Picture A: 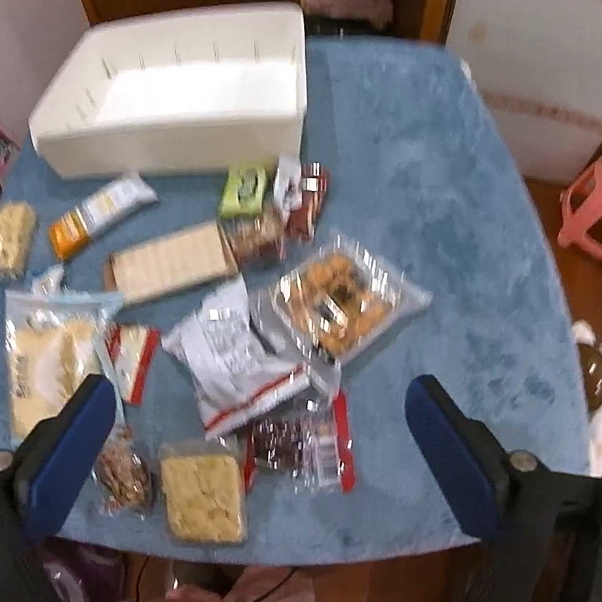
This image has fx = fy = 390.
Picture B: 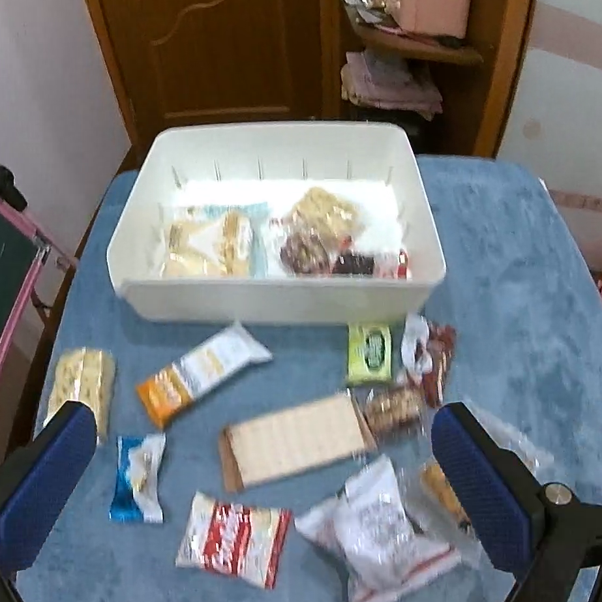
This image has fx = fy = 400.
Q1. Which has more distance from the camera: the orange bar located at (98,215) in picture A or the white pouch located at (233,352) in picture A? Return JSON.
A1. {"result": "orange bar"}

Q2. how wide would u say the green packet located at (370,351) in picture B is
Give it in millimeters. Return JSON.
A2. {"result_mm": 45}

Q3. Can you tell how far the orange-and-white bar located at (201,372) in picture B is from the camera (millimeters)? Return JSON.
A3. {"result_mm": 366}

